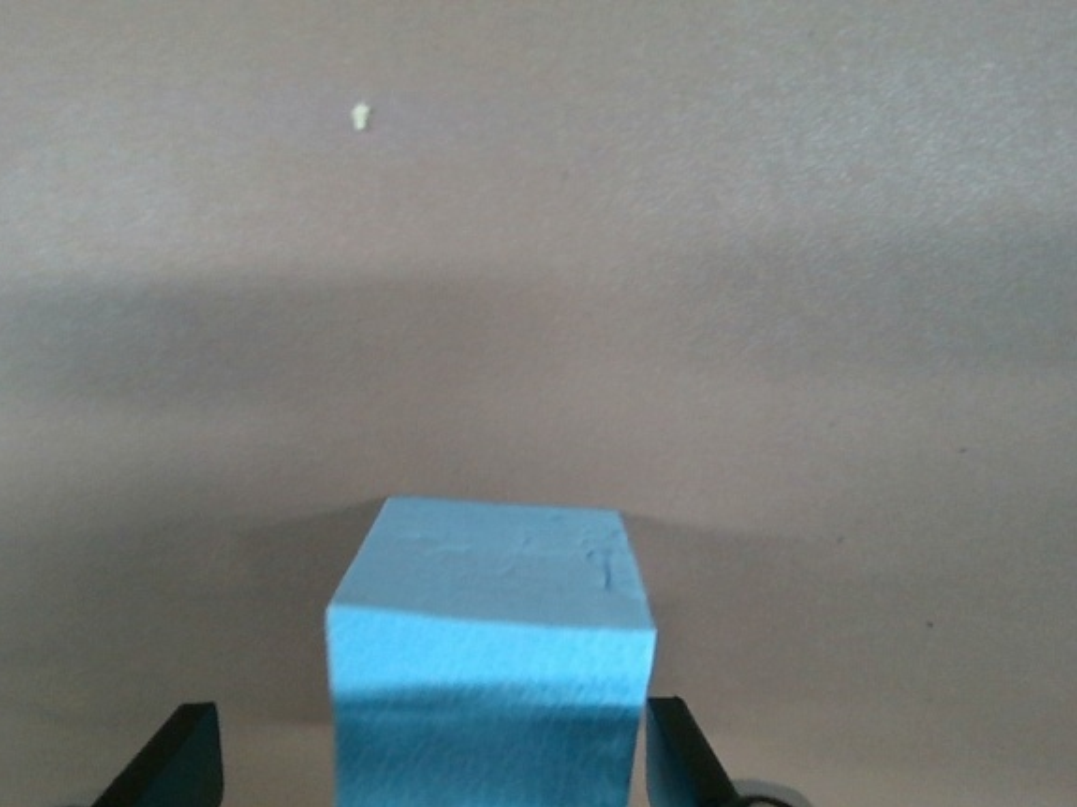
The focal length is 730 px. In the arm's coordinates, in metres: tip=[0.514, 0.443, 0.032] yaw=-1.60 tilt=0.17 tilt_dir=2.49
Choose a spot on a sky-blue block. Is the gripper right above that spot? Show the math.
Sky-blue block: at (491, 635)
Spot straight below the gripper: (434, 716)
Gap right in the picture ≈ 0.015 m
Gap up in the picture ≈ 0.036 m
Picture right, in the arm's axes = (cos(yaw), sin(yaw)) = (cos(-1.60), sin(-1.60)) = (-0.029, -1.000)
Picture up, in the arm's axes = (-sin(yaw), cos(yaw)) = (1.000, -0.029)
Move = gap right * picture right + gap up * picture up = 0.015 * (-0.029, -1.000) + 0.036 * (1.000, -0.029) = (0.036, -0.016) m
Target = tip + move = (0.514, 0.443) + (0.036, -0.016) = (0.550, 0.427) m
Distance to move = sqrt(0.036^2 + (-0.016)^2) = 0.039 m
Lined up (within 0.02 m)? 0.039 >= 0.02, so no
